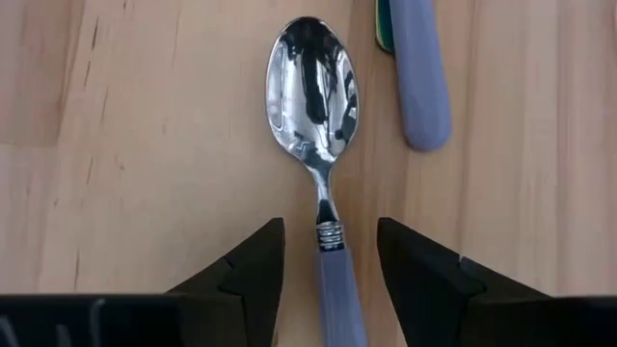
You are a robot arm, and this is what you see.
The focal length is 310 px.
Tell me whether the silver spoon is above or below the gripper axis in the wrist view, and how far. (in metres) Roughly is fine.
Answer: Target offset 0.04 metres up.
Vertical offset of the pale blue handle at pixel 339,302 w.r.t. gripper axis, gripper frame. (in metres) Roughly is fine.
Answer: Roughly 0.03 metres down.
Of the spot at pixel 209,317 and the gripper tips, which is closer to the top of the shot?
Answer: The gripper tips are nearer the top of the shot than the spot at pixel 209,317.
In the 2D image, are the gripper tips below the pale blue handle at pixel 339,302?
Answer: No.
